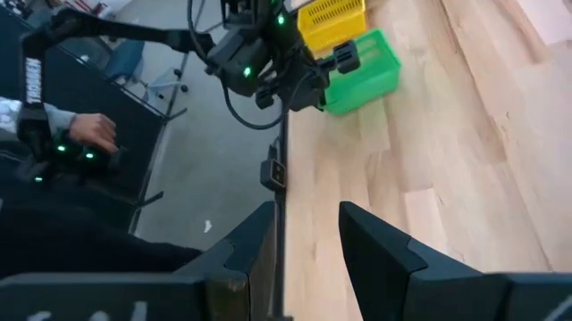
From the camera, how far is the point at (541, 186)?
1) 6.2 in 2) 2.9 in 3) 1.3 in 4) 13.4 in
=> 4)
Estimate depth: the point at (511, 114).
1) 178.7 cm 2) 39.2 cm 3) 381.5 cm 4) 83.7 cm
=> 2)
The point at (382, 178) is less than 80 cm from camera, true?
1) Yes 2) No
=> 1)
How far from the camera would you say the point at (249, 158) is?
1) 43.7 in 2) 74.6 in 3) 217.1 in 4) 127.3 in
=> 2)
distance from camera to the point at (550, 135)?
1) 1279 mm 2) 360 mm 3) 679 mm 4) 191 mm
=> 2)
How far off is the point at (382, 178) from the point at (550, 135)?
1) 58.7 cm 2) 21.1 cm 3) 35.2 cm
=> 2)
